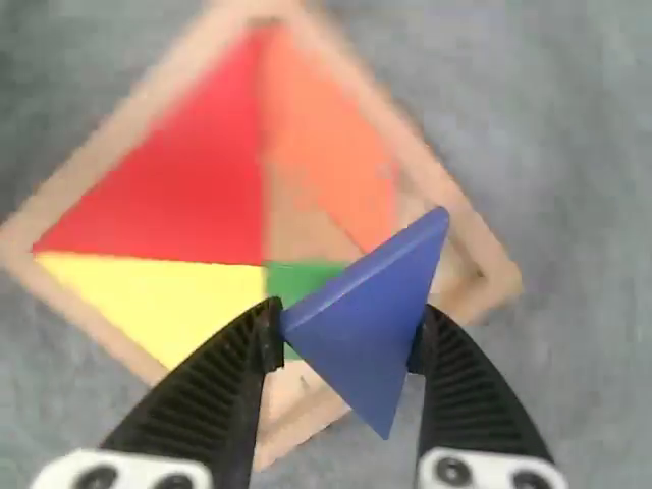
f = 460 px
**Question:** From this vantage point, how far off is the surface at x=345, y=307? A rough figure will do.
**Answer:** From the lens, the surface at x=345, y=307 is about 5 in away.

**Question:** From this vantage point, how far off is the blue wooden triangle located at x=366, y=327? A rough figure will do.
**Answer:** From the lens, the blue wooden triangle located at x=366, y=327 is about 5 in away.

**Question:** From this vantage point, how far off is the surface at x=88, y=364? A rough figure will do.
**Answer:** From the lens, the surface at x=88, y=364 is about 7 in away.

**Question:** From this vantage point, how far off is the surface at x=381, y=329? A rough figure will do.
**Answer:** From the lens, the surface at x=381, y=329 is about 5 in away.

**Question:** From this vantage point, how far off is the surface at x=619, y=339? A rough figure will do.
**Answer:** From the lens, the surface at x=619, y=339 is about 7 in away.

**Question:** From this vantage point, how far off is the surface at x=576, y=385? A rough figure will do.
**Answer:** From the lens, the surface at x=576, y=385 is about 8 in away.

